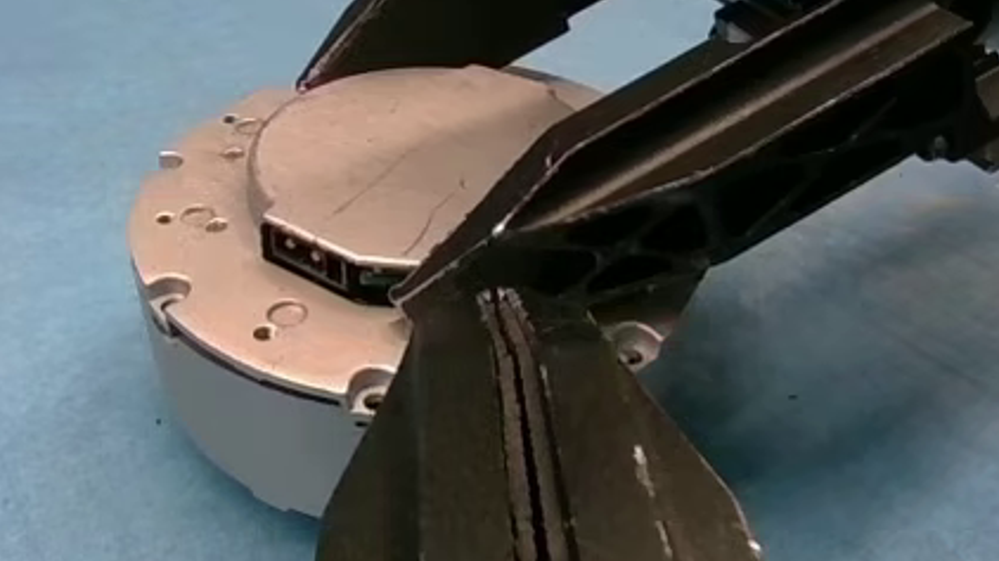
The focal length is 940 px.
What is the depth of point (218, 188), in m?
0.144
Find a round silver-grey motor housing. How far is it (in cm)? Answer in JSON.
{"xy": [275, 230], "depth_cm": 12.8}
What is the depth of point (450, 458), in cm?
7.0
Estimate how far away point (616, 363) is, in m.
0.082
